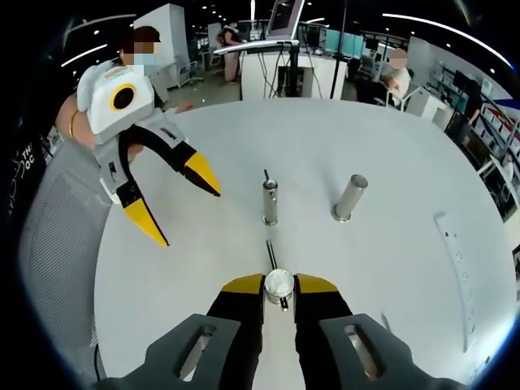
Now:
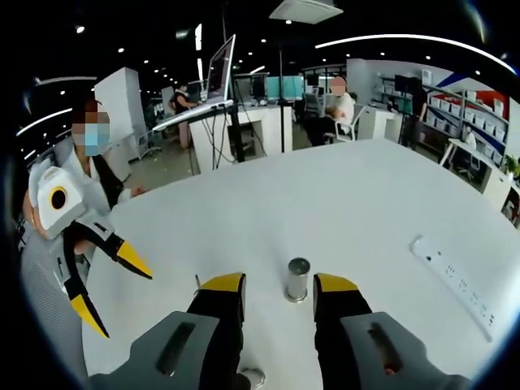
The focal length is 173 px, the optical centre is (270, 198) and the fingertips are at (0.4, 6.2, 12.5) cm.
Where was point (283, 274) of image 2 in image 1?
[332, 195]
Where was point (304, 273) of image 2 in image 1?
[362, 187]
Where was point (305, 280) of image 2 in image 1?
[358, 197]
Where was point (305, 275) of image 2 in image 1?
[362, 189]
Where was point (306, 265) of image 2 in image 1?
[364, 180]
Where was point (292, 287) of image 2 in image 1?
[340, 206]
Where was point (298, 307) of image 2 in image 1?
[344, 226]
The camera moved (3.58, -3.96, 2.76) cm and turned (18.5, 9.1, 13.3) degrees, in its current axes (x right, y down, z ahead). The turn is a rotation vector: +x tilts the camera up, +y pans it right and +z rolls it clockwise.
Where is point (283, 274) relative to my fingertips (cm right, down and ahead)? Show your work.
Same point in image 1: (332, 195)
Lens distortion: too large to triangulate
Estimated depth ≈ 20.2 cm
Right of the camera ≈ 1.7 cm
Down from the camera ≈ 9.4 cm
Offset = (right, down, depth) - fingertips = (1.7, 9.4, 20.2) - (0.4, 6.2, 12.5) = (1.3, 3.2, 7.7) cm
Would the fingertips close on that exact spot? no
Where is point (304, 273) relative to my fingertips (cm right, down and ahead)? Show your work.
Same point in image 1: (362, 187)
Lens distortion: too large to triangulate
Estimated depth ≈ 13.5 cm
Right of the camera ≈ 2.9 cm
Down from the camera ≈ 6.3 cm
Offset = (right, down, depth) - fingertips = (2.9, 6.3, 13.5) - (0.4, 6.2, 12.5) = (2.5, 0.1, 1.0) cm
Would the fingertips close on that exact spot? maybe
